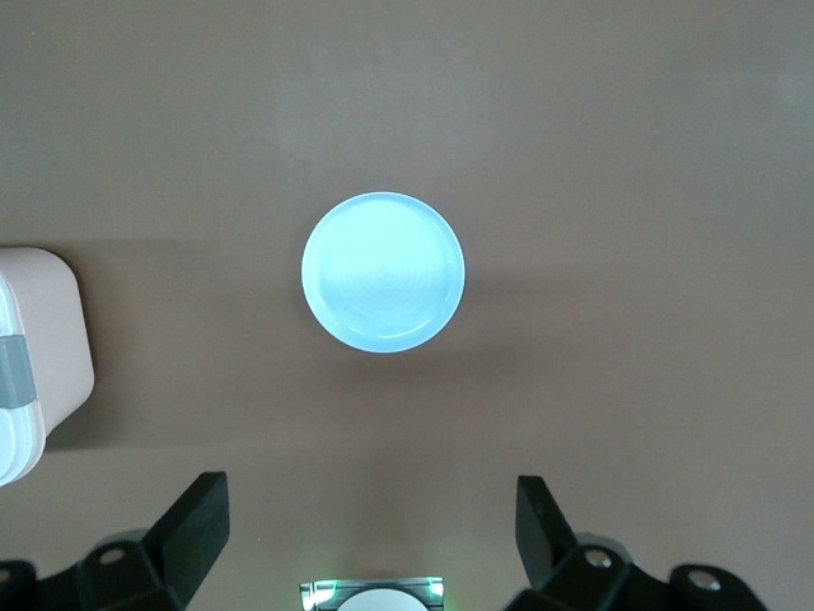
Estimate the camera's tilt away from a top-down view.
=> around 13 deg
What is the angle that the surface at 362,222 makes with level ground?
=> around 4 deg
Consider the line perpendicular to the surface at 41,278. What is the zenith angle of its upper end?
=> around 77 deg
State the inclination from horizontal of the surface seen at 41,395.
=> around 74 deg
